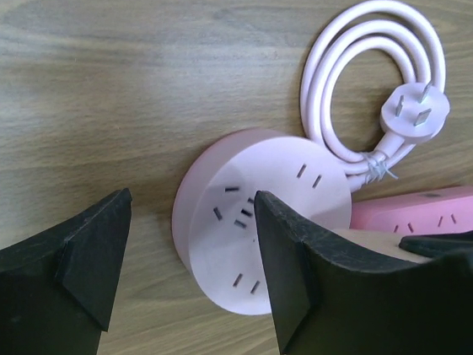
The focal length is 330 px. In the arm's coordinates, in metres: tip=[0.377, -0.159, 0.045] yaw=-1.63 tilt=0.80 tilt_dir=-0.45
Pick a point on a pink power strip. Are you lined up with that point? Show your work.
Pink power strip: pixel (442, 211)
Going straight down, the gripper lands at: (179, 186)
Error right in the picture ≈ 0.179 m
Error up in the picture ≈ -0.031 m
Picture right, in the arm's axes = (cos(yaw), sin(yaw)) = (cos(-1.63), sin(-1.63)) = (-0.059, -0.998)
Picture up, in the arm's axes = (-sin(yaw), cos(yaw)) = (0.998, -0.059)
Move = error right * picture right + error up * picture up = 0.179 * (-0.059, -0.998) + (-0.031) * (0.998, -0.059) = (-0.041, -0.177) m
Target = tip + move = (0.377, -0.159) + (-0.041, -0.177) = (0.336, -0.336) m
Length of the move = sqrt((-0.041)^2 + (-0.177)^2) = 0.182 m
Lined up (within 0.02 m)? 0.182 >= 0.02, so no
